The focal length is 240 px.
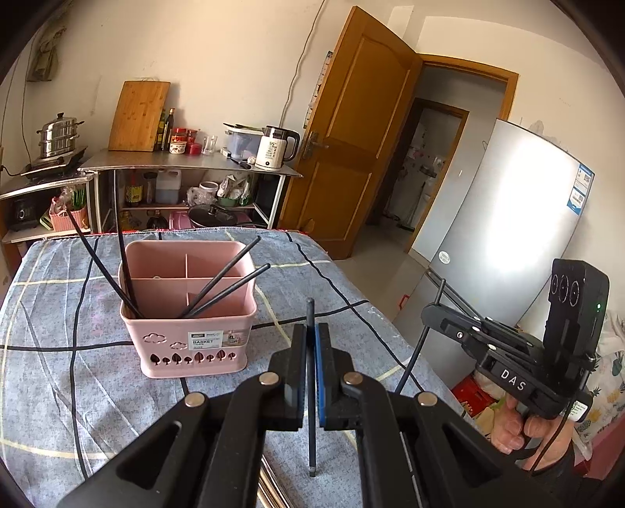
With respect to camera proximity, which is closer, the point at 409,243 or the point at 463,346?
the point at 463,346

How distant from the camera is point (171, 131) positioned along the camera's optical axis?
1.079m

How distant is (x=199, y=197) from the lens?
1331mm

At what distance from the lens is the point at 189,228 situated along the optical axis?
1.227 meters

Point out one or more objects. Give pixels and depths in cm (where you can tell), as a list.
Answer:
- blue checked tablecloth [59,391]
- fridge [508,235]: 68.1 cm
- wooden door [352,149]: 147.8 cm
- steel shelf [188,166]: 94.9 cm
- pink divided basket [188,313]: 21.0 cm

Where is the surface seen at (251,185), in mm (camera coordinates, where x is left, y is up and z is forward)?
(395, 577, 1559)

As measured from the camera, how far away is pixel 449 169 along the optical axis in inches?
90.33

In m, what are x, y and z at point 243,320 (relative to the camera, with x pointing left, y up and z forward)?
(0.068, -0.053, 0.238)

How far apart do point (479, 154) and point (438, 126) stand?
975 millimetres

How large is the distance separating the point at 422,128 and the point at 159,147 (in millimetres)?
3445

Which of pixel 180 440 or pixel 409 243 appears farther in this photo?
pixel 409 243

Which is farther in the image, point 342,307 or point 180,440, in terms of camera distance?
point 342,307

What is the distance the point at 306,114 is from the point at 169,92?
97.7 cm

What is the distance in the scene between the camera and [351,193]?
5.712 feet

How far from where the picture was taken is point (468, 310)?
0.821 meters

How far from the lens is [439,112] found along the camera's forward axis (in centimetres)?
237.5

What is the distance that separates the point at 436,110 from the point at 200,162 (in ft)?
9.869

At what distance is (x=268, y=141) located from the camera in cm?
110.8
